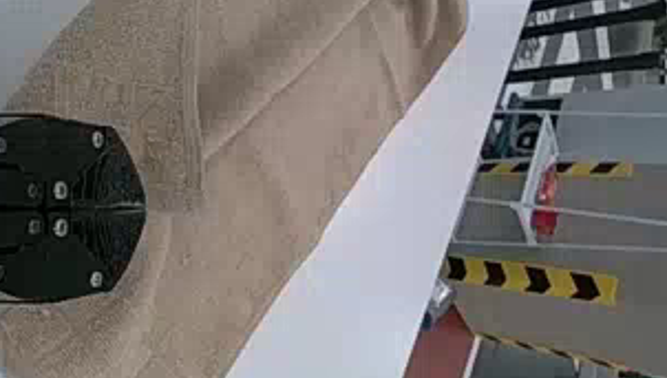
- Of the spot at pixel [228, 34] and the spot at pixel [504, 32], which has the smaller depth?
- The spot at pixel [228, 34] is in front.
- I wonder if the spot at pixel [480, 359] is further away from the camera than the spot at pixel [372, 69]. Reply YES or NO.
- YES
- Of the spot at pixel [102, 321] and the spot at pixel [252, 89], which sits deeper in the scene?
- It's the spot at pixel [252, 89].
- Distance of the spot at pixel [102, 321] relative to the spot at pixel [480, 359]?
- 331.0cm
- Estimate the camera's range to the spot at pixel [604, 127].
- Maybe 242.6cm.
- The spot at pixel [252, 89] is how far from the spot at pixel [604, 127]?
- Around 251.5cm.
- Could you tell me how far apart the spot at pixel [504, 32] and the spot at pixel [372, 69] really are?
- Roughly 40.7cm.
